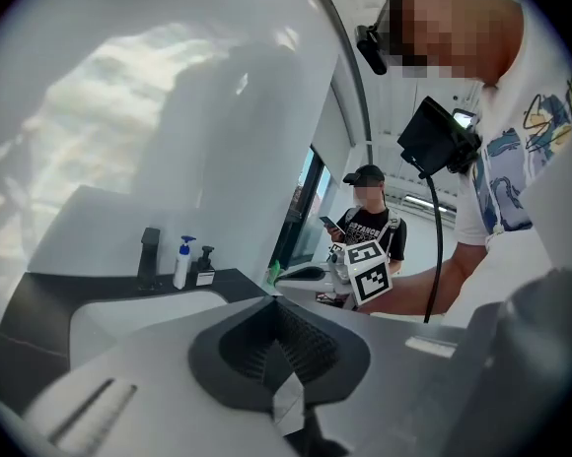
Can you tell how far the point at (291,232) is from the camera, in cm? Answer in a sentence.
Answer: The camera is separated from the point at (291,232) by 179.7 cm.
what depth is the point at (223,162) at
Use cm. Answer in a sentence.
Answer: The point at (223,162) is at a depth of 48.3 cm.
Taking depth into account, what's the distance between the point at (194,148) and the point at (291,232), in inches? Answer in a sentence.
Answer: The distance separating the point at (194,148) and the point at (291,232) is roughly 58.6 in.
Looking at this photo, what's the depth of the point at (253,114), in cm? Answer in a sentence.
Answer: Along the camera's viewing axis, the point at (253,114) is 50.2 cm out.
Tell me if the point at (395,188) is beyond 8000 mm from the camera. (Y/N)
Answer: N
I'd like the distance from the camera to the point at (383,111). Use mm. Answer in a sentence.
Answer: Seen from the camera, the point at (383,111) lies at a depth of 1632 mm.
